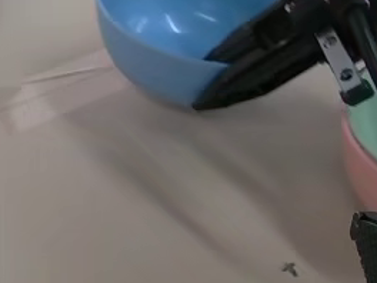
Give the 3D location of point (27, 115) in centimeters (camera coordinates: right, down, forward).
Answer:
(-11.1, -1.8, 38.3)

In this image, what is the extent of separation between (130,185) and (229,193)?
5.6 centimetres

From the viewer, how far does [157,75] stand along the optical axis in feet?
1.088

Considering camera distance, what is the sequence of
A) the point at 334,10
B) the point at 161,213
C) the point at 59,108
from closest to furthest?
the point at 334,10, the point at 161,213, the point at 59,108

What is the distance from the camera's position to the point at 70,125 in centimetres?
37.4

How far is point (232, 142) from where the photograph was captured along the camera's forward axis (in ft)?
1.184

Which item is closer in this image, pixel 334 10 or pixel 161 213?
pixel 334 10

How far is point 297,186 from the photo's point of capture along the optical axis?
0.327m

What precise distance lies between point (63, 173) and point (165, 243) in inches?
3.27

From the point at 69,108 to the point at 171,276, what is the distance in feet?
0.552

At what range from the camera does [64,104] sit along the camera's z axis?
394mm

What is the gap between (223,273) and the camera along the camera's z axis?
0.273 metres

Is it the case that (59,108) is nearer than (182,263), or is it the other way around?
(182,263)

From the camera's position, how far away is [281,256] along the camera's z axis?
0.928 ft

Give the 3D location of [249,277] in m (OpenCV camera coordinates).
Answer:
(0.029, 0.066, 0.272)

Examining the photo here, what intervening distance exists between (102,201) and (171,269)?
0.063 meters

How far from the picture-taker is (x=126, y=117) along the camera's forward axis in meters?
0.381
